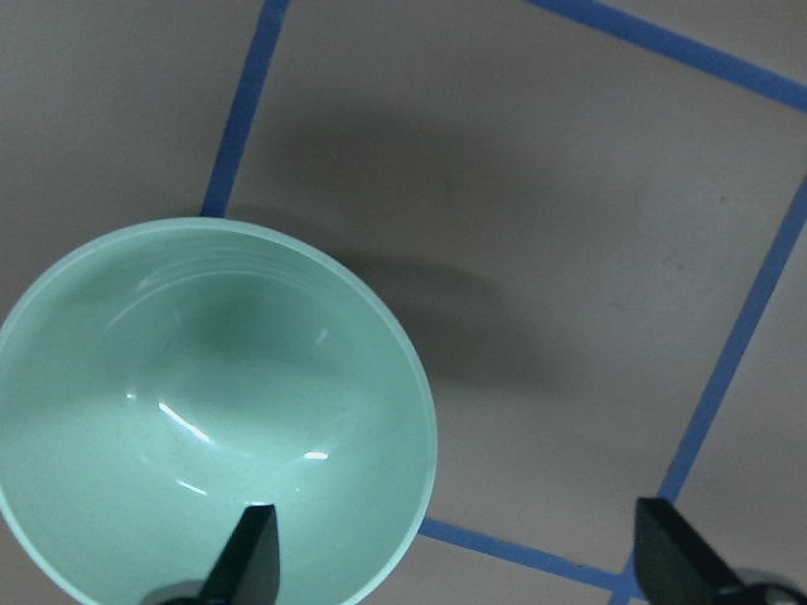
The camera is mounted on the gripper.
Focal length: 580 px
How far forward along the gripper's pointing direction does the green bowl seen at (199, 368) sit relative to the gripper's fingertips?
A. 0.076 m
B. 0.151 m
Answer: A
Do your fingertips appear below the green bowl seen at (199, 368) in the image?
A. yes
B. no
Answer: A
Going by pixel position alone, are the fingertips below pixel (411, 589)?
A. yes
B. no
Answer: B
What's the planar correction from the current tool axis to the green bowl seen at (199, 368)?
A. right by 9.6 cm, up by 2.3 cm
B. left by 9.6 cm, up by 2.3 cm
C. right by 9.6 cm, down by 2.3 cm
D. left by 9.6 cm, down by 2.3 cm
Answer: B
